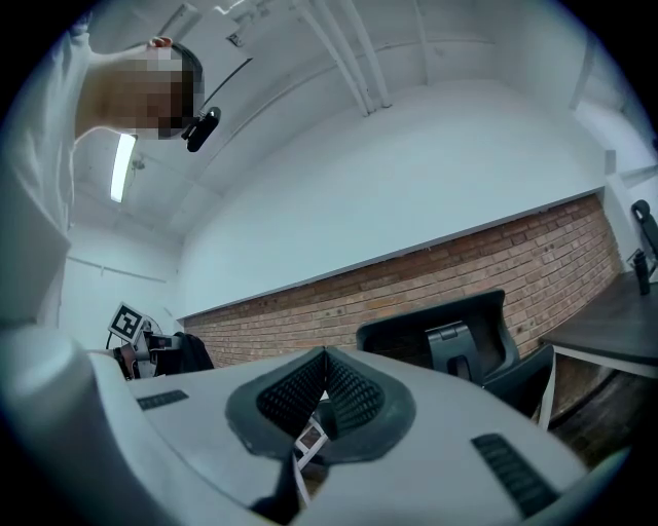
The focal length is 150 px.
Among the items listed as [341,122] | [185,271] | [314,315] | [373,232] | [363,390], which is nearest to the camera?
[363,390]

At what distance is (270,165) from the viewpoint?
1.43 m

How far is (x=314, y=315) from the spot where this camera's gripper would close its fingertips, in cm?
94.4

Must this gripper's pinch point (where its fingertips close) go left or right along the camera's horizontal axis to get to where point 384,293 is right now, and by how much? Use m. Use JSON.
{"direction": "right", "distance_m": 0.315}

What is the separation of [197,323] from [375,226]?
8.512 feet

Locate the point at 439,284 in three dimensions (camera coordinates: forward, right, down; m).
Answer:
(0.723, 0.583, 0.098)

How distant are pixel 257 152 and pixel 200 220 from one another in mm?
1513

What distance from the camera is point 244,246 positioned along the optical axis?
133.4 centimetres

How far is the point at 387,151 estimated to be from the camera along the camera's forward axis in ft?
2.93

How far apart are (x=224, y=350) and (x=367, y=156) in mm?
2250

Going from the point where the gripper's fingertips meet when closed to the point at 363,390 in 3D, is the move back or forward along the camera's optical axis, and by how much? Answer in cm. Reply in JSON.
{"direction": "back", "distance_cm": 3.8}

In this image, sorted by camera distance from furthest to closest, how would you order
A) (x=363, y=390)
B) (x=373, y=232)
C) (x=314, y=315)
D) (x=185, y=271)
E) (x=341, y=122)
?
(x=185, y=271)
(x=341, y=122)
(x=314, y=315)
(x=373, y=232)
(x=363, y=390)

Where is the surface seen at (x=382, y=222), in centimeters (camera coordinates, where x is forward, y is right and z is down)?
(82.7, 29.9, -24.2)

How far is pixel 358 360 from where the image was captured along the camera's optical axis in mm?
88

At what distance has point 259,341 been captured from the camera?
46.14 inches

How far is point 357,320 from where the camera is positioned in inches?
34.51

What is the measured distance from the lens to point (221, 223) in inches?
64.86

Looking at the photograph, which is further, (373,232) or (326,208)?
(326,208)

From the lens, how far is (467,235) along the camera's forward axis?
2.278 feet

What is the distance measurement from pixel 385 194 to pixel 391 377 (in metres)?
0.97

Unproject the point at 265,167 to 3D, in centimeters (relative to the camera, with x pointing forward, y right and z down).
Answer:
(146.3, -69.4, -106.7)

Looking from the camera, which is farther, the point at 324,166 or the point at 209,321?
the point at 209,321

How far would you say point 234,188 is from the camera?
66.42 inches

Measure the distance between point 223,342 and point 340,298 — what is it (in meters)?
1.47

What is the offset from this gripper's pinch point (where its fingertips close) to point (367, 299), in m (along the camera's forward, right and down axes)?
(0.770, 0.228, 0.143)

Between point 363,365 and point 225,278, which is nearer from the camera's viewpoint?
point 363,365

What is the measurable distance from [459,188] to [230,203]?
2183 mm
